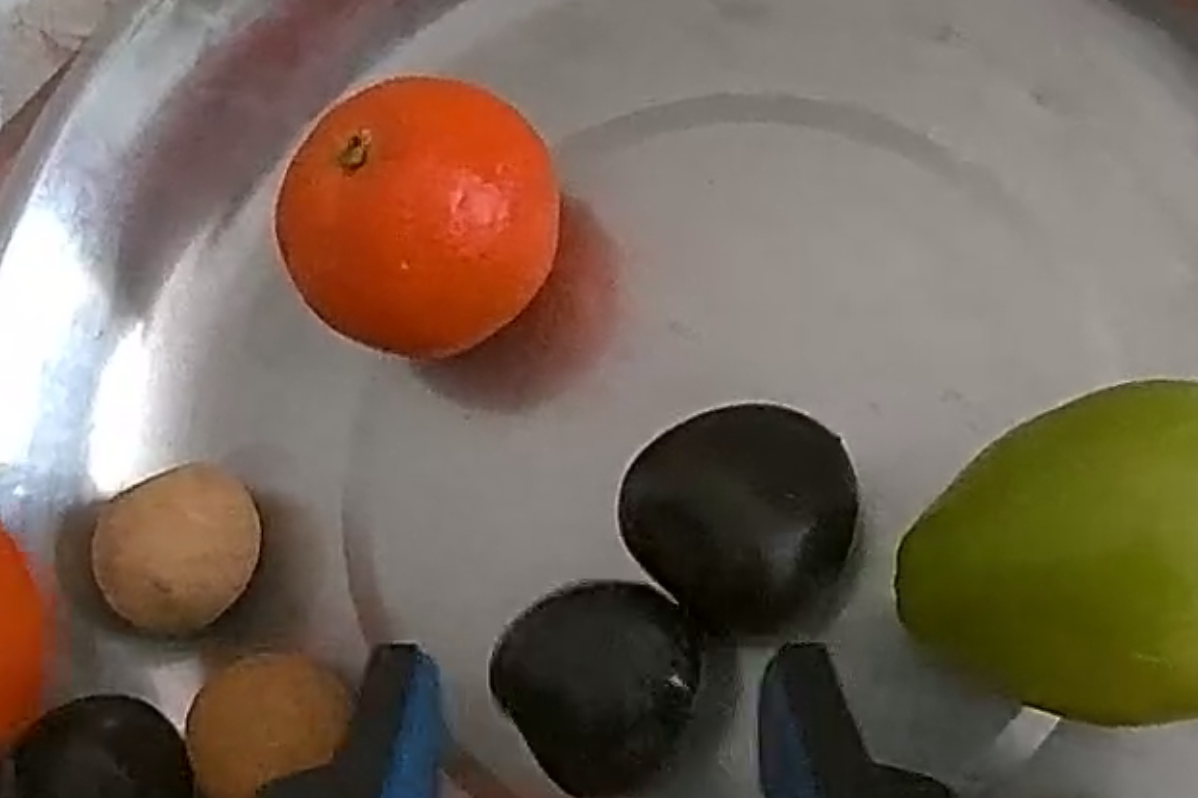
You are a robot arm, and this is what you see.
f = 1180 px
The tangerine near <418, 214> has a width of 0.039m.
From the viewpoint of this photo, the bagged green fruit near <1145, 552> is 0.113m away.
Looking through the camera, the tangerine near <418, 214> is about 0.151m away.
